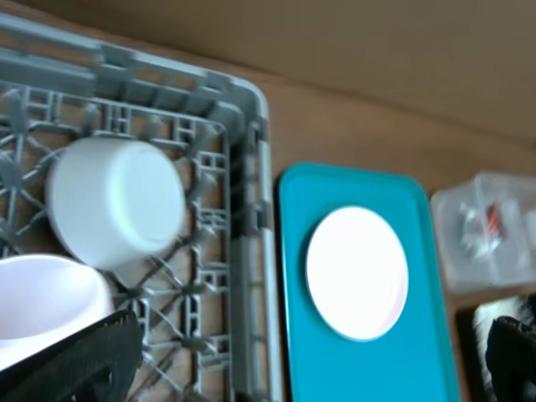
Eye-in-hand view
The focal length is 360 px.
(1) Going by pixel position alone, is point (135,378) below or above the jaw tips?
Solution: below
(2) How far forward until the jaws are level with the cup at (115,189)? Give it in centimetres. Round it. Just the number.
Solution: 18
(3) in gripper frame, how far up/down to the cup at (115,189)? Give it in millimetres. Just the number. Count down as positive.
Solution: 41
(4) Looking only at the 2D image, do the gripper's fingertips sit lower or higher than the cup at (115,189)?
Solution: lower
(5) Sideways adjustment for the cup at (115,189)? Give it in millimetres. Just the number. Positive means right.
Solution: -154
